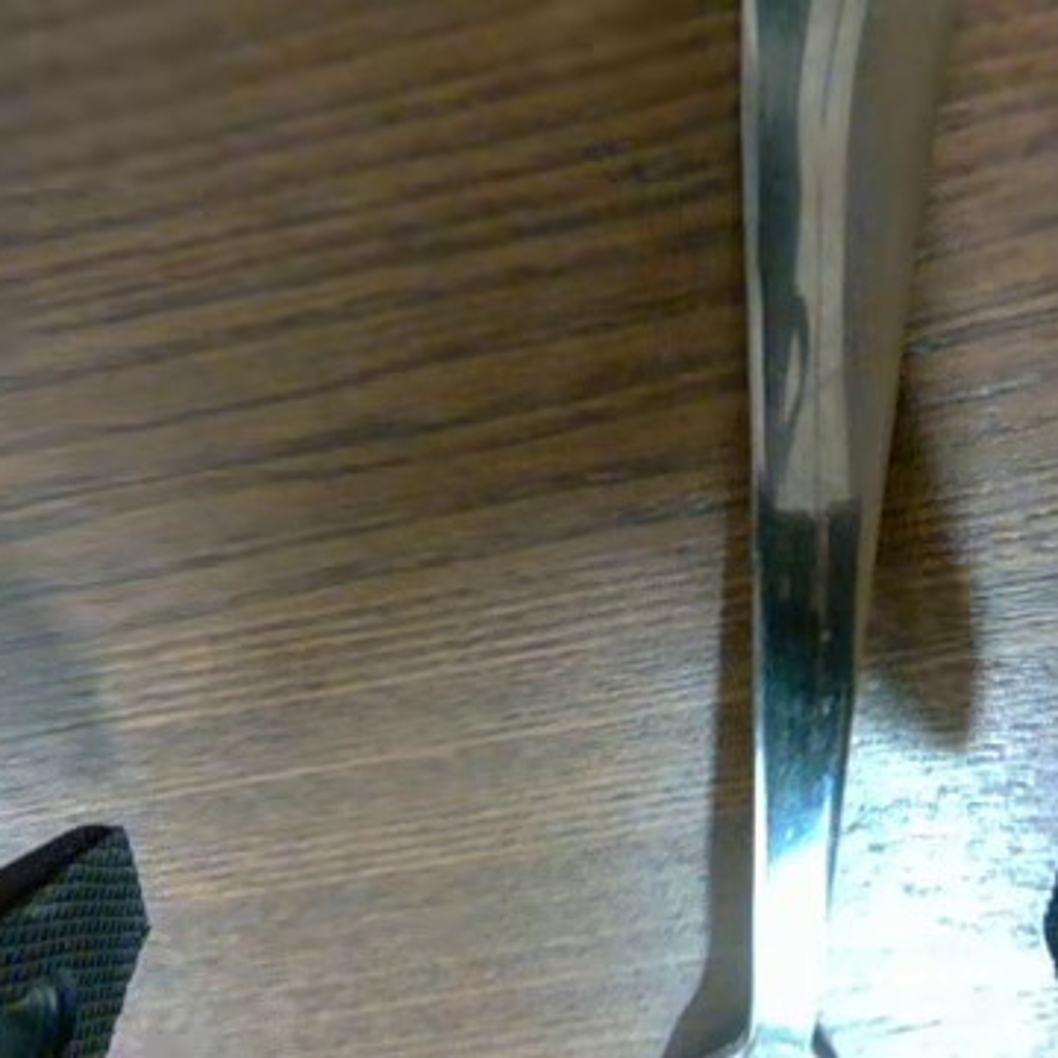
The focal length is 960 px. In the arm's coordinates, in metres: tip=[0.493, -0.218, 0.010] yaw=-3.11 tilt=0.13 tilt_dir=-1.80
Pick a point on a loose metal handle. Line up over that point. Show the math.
Loose metal handle: at (806, 592)
Going straight down, the gripper lands at: (579, 789)
Error right in the picture ≈ 0.024 m
Error up in the picture ≈ 0.025 m
Picture right, in the arm's axes = (cos(yaw), sin(yaw)) = (cos(-3.11), sin(-3.11)) = (-1.000, -0.032)
Picture up, in the arm's axes = (-sin(yaw), cos(yaw)) = (0.032, -1.000)
Move = error right * picture right + error up * picture up = 0.024 * (-1.000, -0.032) + 0.025 * (0.032, -1.000) = (-0.023, -0.026) m
Target = tip + move = (0.493, -0.218) + (-0.023, -0.026) = (0.470, -0.244) m
Length of the move = sqrt((-0.023)^2 + (-0.026)^2) = 0.035 m
Lined up before moving (within 0.02 m)? 0.035 >= 0.02, so no
